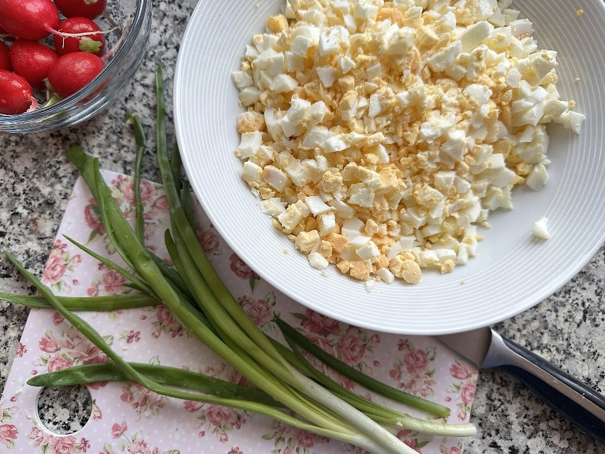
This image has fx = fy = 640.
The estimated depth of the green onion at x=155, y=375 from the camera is 34.2 cm.
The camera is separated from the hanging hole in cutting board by 34.6 cm.
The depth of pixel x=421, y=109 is 31.8 cm.
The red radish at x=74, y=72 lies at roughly 33.0 cm from the camera.
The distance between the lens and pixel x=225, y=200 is 32.0 cm.
